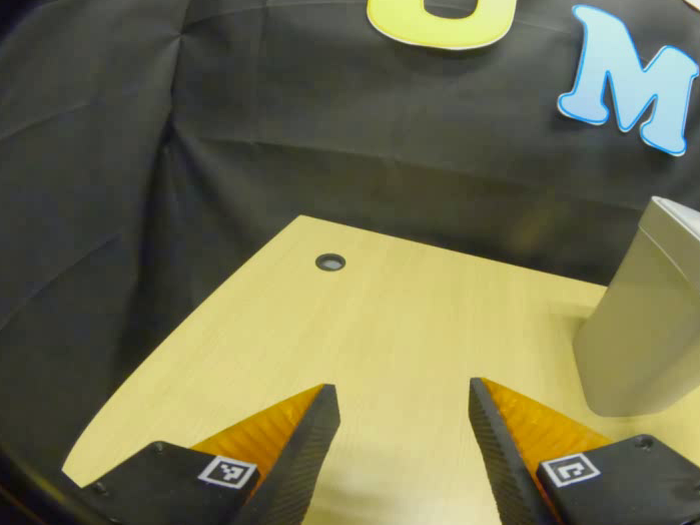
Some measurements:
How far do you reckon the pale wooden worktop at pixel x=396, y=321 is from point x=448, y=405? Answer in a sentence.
The direct distance between the pale wooden worktop at pixel x=396, y=321 and point x=448, y=405 works out to 159 millimetres.
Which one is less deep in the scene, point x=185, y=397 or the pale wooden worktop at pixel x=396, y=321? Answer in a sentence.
Looking at point x=185, y=397 and the pale wooden worktop at pixel x=396, y=321, what sits nearer the lens is point x=185, y=397.
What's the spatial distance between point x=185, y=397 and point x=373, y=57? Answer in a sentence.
The distance separating point x=185, y=397 and point x=373, y=57 is roughly 619 millimetres.
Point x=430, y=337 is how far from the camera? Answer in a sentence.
The distance between the camera and point x=430, y=337 comes out to 420 millimetres.
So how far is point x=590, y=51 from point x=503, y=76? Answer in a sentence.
distance from point x=590, y=51 to point x=503, y=76 is roughly 184 millimetres
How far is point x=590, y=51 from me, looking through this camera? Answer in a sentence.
Looking through the camera, point x=590, y=51 is about 308 millimetres away.
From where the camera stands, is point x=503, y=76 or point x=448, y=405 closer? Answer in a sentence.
Looking at point x=503, y=76 and point x=448, y=405, what sits nearer the lens is point x=448, y=405.
